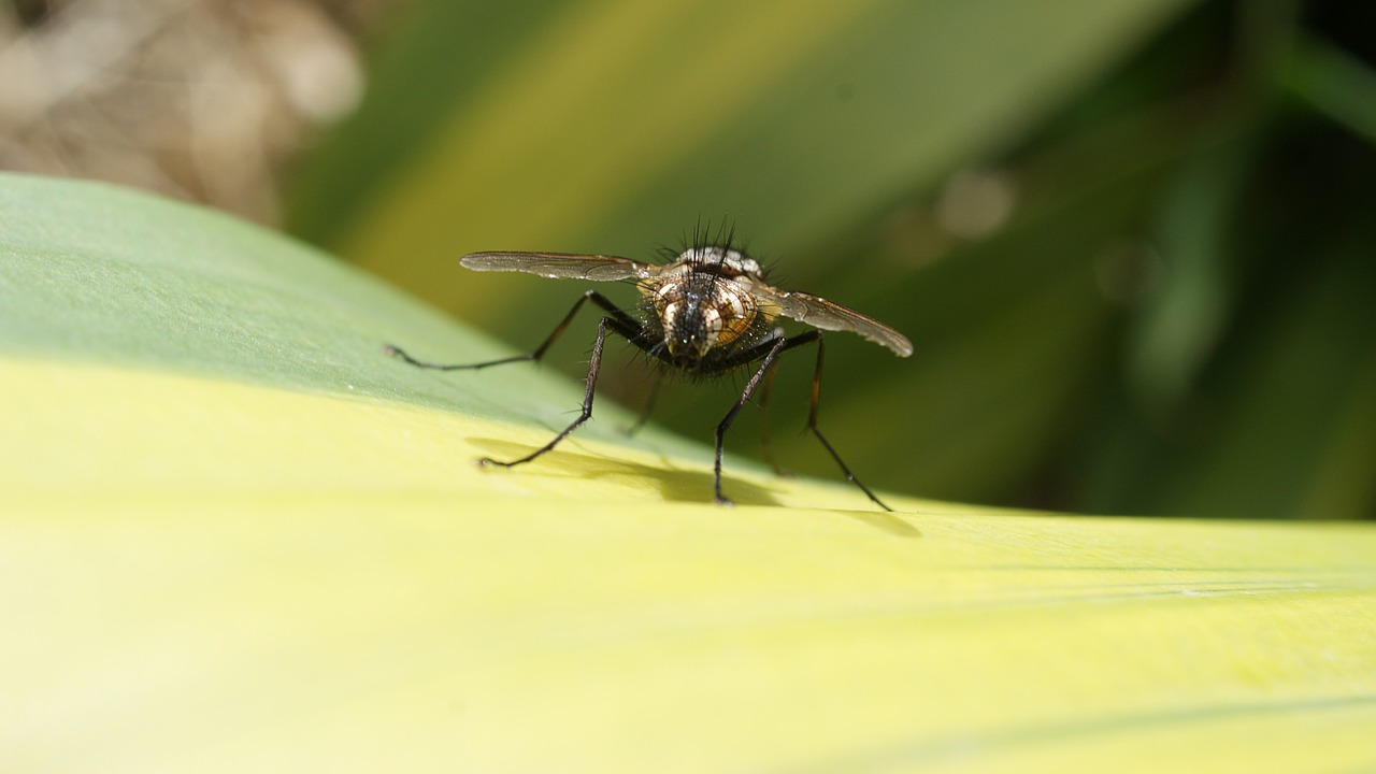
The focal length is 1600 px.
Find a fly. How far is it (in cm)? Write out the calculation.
Location: (692, 325)
Edges: (387, 350), (907, 354)
Size in the image = √((907 − 387)² + (354 − 350)²) = 520 px
True size ≈ 1.6 cm
Distance = focal length × true size ÷ size in the image = 1600 × 1.6 ÷ 520 = 4.9 cm
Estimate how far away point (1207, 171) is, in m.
0.061
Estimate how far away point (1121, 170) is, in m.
0.062
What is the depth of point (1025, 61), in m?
0.059
